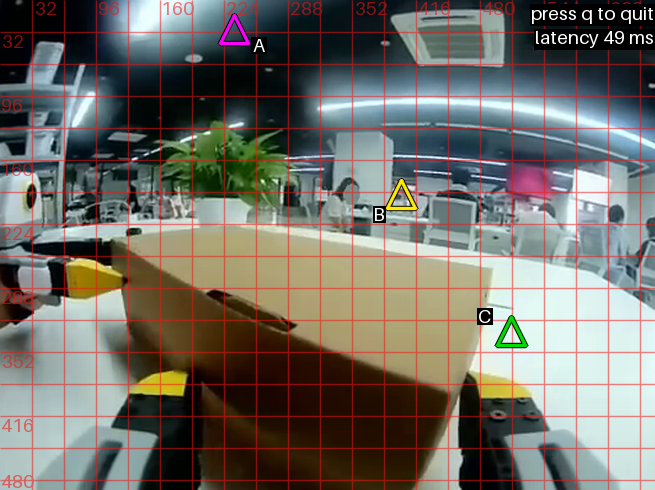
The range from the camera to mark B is 16.7ft.
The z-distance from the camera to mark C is 0.9ft.
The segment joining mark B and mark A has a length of 13.3ft.
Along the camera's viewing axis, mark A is 6.5ft out.
